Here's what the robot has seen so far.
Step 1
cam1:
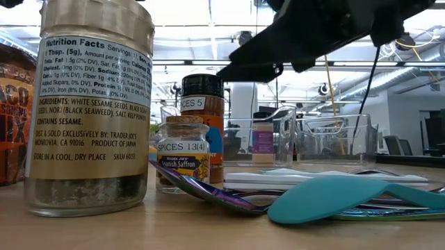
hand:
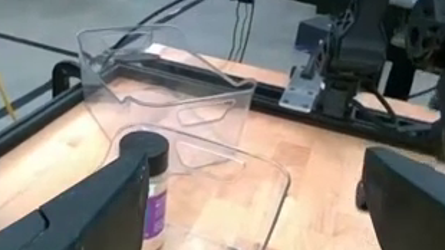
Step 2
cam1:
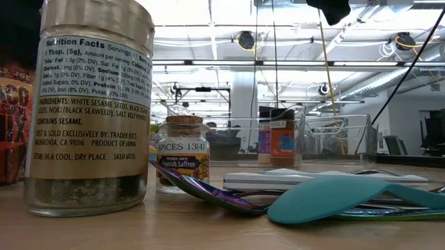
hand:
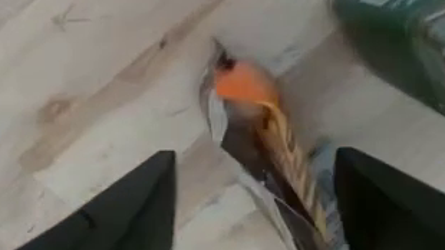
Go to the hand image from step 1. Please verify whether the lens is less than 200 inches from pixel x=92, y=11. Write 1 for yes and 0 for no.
1

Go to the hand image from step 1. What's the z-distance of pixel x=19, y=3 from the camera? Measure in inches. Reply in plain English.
Relative to the camera, pixel x=19, y=3 sits at a depth of 143.1 inches.

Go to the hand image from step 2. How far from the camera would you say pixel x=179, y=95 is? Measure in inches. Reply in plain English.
Pixel x=179, y=95 appears at a camera distance of 8.1 inches.

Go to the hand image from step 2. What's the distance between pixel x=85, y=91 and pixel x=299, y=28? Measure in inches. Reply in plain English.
A string stretched from pixel x=85, y=91 to pixel x=299, y=28 would measure 3.8 inches.

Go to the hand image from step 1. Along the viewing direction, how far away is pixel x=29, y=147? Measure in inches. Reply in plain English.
Pixel x=29, y=147 is at a depth of 22.9 inches.

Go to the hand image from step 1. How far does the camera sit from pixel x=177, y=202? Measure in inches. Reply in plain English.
From where the picture was taken, pixel x=177, y=202 is about 20.8 inches away.

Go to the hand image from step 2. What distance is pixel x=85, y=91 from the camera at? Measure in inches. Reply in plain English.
The range from the camera to pixel x=85, y=91 is 7.9 inches.

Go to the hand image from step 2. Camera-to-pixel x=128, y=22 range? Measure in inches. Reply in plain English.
The z-distance from the camera to pixel x=128, y=22 is 7.6 inches.

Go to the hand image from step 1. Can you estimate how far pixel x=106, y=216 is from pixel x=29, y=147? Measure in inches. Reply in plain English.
Pixel x=106, y=216 lies at a distance from pixel x=29, y=147 of about 21.7 inches.

